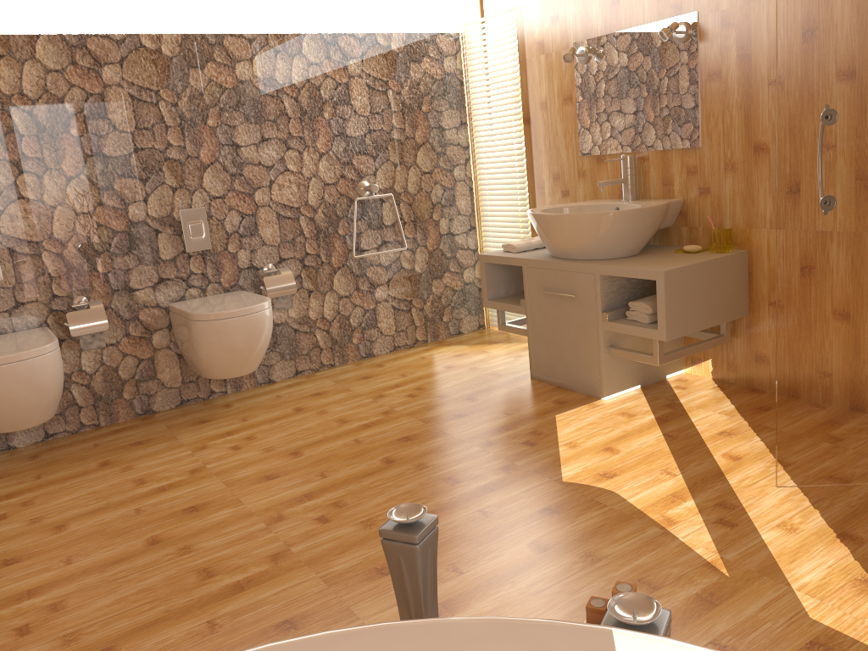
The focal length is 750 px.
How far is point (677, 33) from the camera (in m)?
2.960
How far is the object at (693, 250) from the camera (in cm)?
309.7
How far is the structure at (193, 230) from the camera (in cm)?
354.1
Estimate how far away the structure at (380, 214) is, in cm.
397.5
